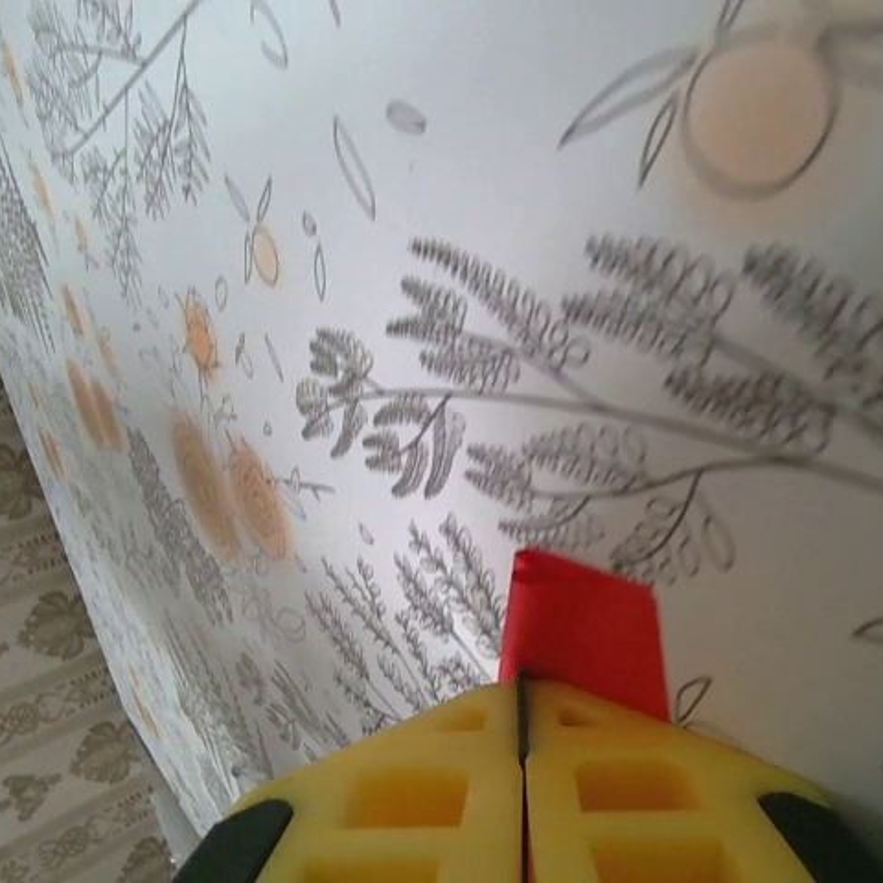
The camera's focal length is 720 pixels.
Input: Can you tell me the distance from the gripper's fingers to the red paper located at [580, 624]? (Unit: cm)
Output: 2.0
